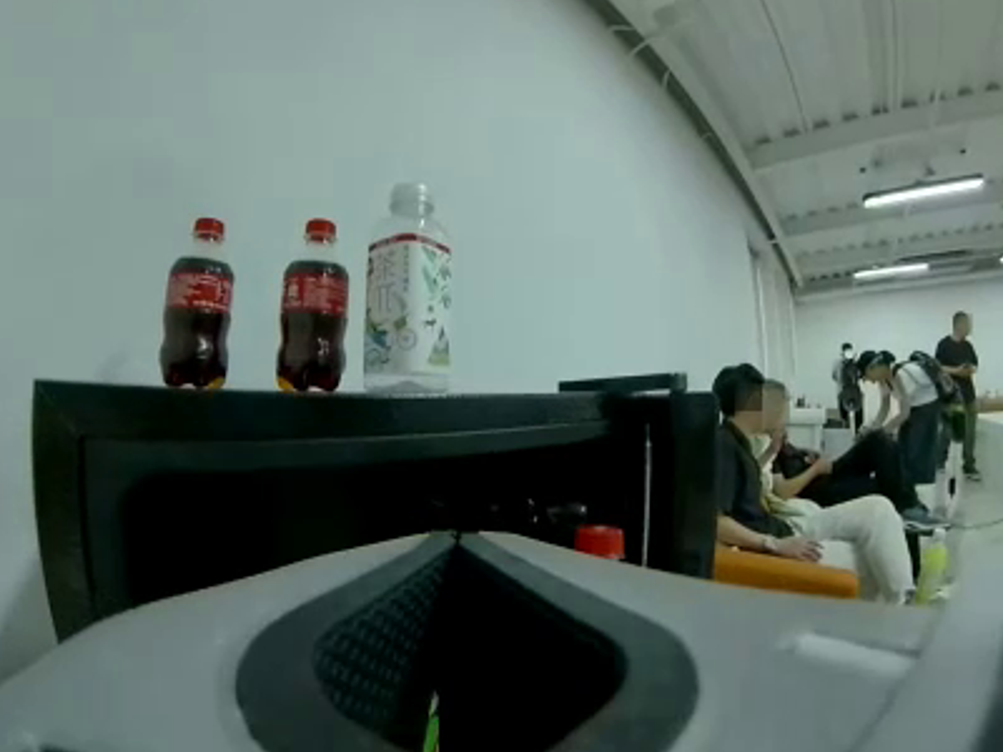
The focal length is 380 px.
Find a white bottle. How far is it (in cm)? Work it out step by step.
Pixel: (407, 279)
Edges: (367, 288), (450, 288)
Size in pixels = 450 − 367 = 83 px
Physical size ≈ 6.6 cm
Distance = focal length × physical size ÷ size in pixels = 380 × 6.6 ÷ 83 = 30.2 cm
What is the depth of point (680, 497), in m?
0.25
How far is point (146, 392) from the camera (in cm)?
11.8
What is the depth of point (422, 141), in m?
0.71
